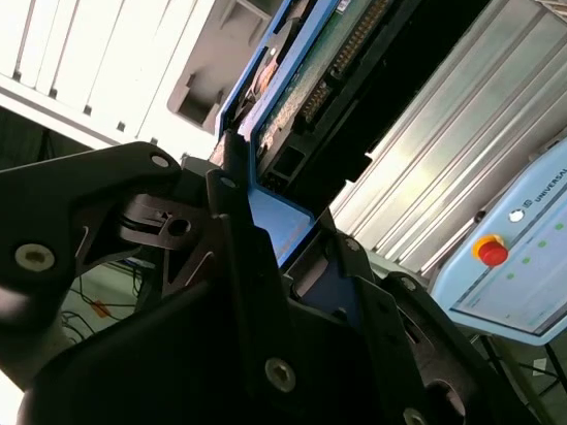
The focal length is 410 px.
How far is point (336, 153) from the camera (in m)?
0.12
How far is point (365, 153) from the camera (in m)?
0.12
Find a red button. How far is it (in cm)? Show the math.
Location: (493, 253)
Opposite edges: (484, 262), (501, 245)
Apparent span = √((501 - 484)² + (262 - 245)²) = 24 px
True span ≈ 2.7 cm
Distance = focal length × true span / apparent span = 410 × 2.7 / 24 = 46.1 cm
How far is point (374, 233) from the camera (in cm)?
52.9
